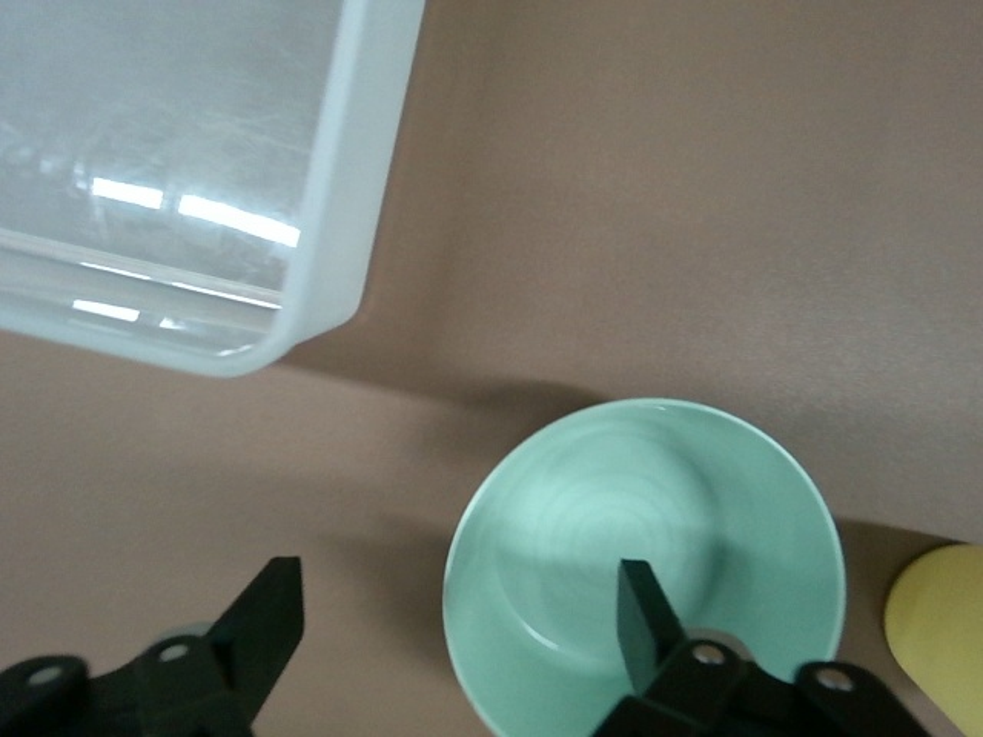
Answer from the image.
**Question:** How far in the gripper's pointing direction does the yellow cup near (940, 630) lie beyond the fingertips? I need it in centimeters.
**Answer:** 3.3 cm.

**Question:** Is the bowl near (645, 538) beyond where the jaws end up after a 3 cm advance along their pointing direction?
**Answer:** Yes.

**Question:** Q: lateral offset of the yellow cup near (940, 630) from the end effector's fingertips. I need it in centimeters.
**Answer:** Right 16.0 cm.

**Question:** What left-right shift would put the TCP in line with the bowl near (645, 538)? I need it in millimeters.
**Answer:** Right 66 mm.

